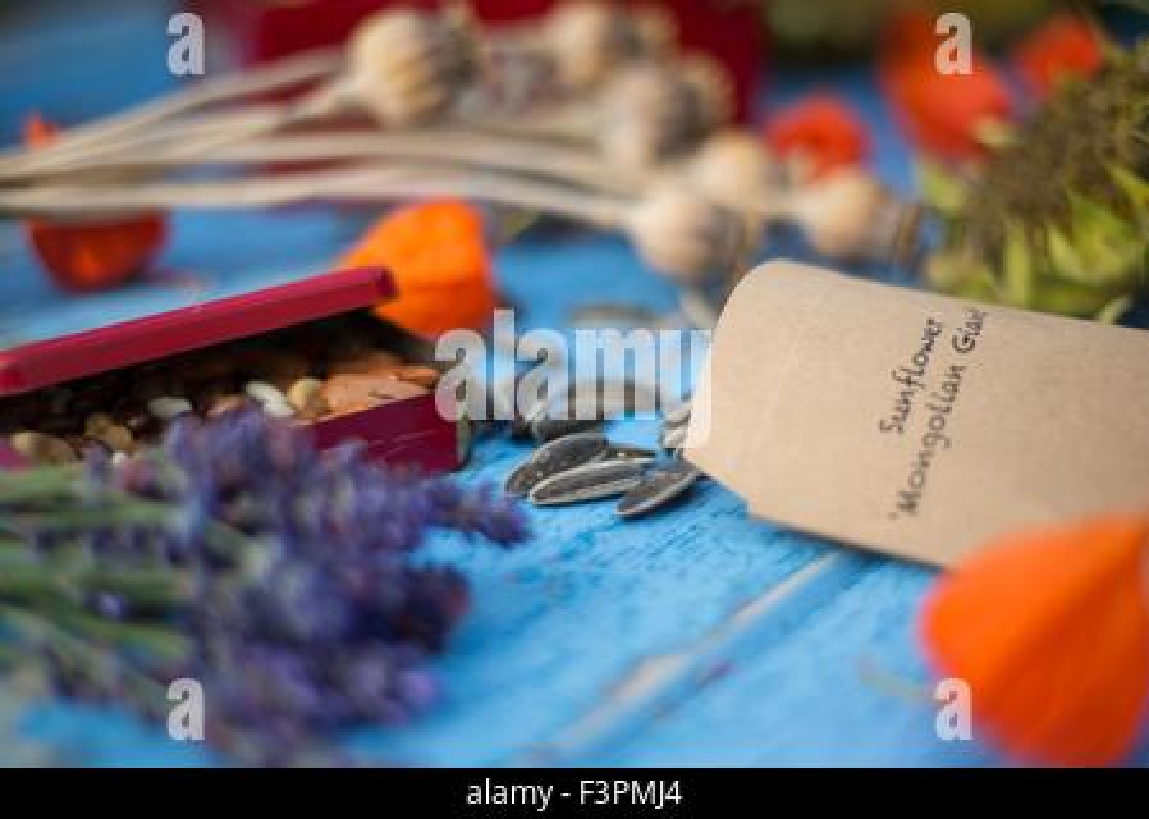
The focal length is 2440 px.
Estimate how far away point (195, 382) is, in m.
0.379
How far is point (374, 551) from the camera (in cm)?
32.2
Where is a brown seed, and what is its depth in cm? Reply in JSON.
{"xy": [367, 392], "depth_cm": 37.1}
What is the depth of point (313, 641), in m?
0.309
